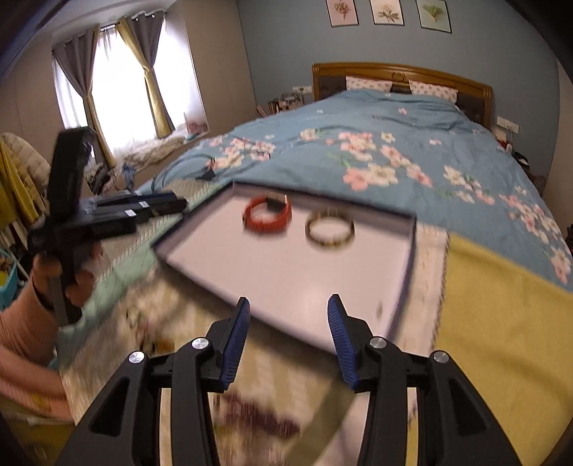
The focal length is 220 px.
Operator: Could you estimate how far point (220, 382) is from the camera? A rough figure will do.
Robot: 0.06 meters
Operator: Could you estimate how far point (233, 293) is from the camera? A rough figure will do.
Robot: 0.23 meters
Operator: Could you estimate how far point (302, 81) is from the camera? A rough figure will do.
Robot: 1.98 meters
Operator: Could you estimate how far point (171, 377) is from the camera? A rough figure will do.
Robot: 0.06 meters
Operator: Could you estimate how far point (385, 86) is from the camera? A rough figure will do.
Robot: 1.40 meters
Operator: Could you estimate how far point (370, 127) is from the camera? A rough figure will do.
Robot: 0.77 meters
